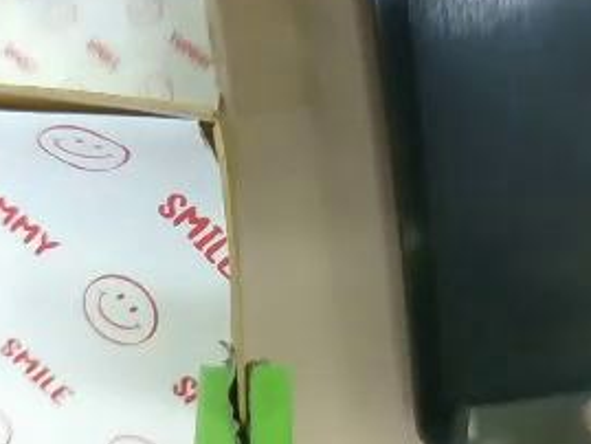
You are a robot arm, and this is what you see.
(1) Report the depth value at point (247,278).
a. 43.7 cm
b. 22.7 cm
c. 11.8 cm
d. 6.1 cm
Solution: a.
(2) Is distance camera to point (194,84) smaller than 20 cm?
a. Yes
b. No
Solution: b.
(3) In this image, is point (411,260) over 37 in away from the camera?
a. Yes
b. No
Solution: b.
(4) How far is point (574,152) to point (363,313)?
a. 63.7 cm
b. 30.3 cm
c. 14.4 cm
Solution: c.
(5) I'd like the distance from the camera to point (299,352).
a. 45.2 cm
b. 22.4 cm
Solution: a.
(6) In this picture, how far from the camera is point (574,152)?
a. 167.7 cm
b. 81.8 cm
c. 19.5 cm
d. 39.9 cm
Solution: d.
